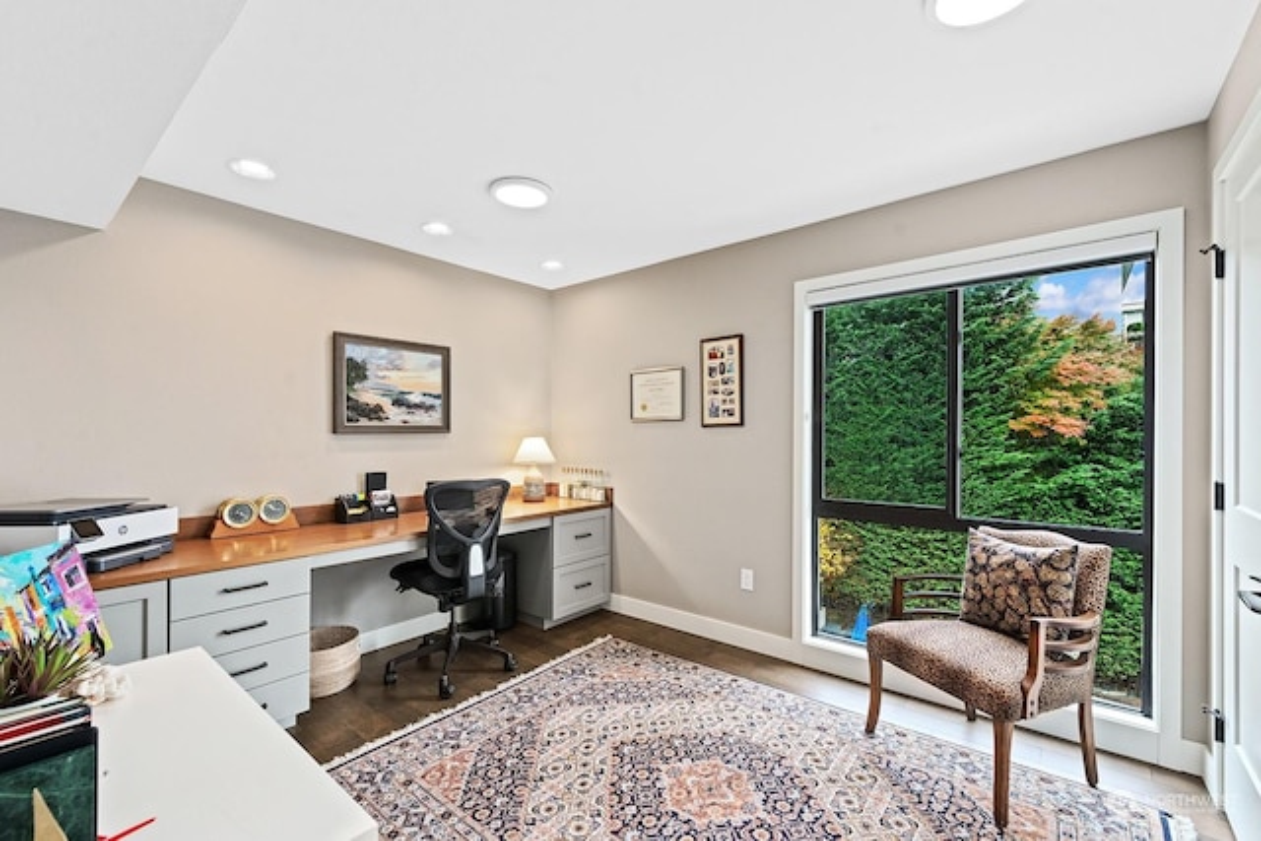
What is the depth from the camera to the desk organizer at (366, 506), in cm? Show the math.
Opposite edges: (333, 510), (398, 503)
Actual size across the line of sight: about 35.3 cm
Size in pixels = sqrt((398 - 333)^2 + (510 - 503)^2) = 65 px
Focal length: about 580 px
Depth = focal length * actual size / size in pixels = 580 * 35.3 / 65 = 315.0 cm
